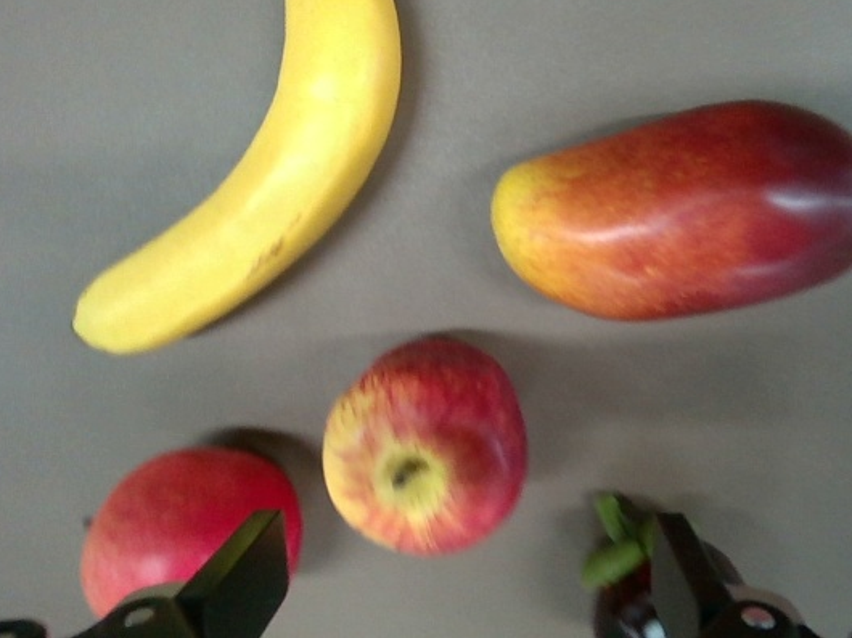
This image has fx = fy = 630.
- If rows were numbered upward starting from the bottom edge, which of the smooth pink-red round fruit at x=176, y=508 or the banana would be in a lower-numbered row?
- the smooth pink-red round fruit
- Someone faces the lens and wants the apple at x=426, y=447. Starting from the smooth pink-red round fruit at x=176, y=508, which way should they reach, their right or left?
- left
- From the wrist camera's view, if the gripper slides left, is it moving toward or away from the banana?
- toward
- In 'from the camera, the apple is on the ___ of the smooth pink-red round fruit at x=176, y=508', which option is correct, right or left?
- right
